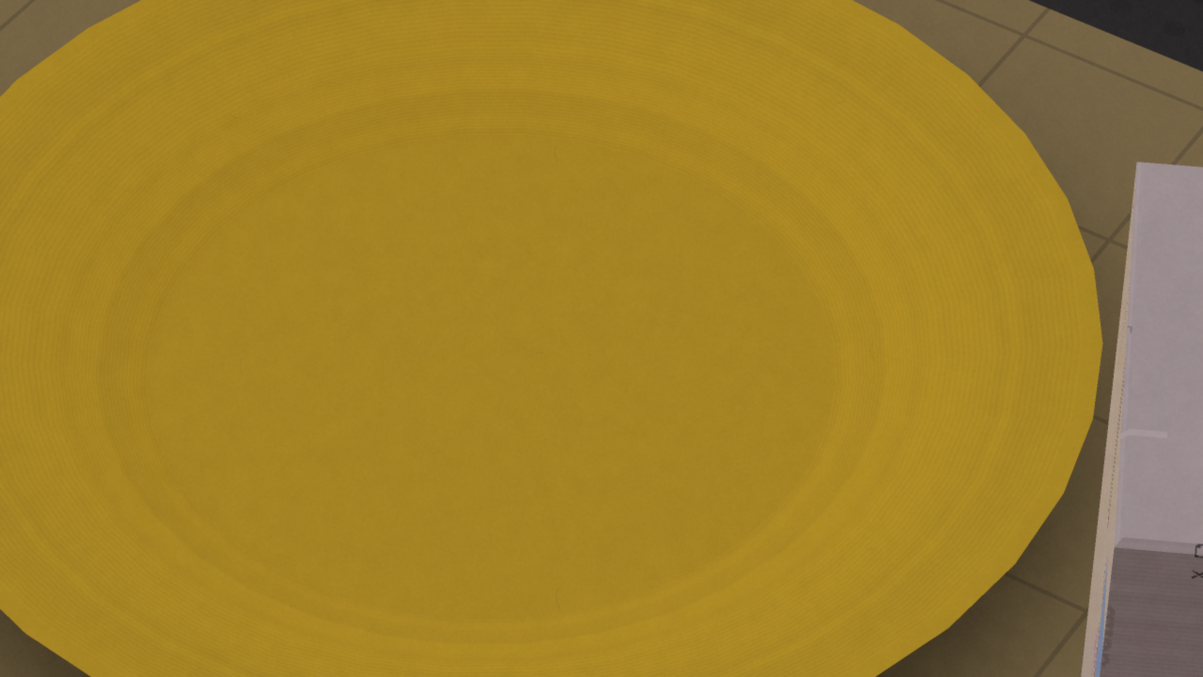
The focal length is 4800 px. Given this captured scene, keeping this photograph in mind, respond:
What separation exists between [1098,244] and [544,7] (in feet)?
0.337

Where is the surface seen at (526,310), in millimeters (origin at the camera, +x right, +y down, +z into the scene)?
(-12, -4, 773)

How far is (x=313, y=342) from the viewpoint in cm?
76.8

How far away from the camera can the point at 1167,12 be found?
208.6 cm

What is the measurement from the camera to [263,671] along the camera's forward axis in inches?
27.79

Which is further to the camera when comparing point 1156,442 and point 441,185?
point 441,185

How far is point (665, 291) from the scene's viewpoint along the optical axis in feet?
2.547

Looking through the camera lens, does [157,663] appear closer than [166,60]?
Yes

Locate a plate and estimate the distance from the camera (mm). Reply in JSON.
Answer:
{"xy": [523, 340], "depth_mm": 768}

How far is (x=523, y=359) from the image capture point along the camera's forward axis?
76.5 cm

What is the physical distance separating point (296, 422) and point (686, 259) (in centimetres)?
7.2

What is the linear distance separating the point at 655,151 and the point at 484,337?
5.1cm

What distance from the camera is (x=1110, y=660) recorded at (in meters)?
0.500

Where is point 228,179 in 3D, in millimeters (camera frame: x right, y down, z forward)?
(-62, -26, 792)

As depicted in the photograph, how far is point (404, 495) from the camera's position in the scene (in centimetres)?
74.4

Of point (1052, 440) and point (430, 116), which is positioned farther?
point (430, 116)

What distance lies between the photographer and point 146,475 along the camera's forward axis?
0.744m

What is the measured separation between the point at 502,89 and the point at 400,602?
11.4 centimetres
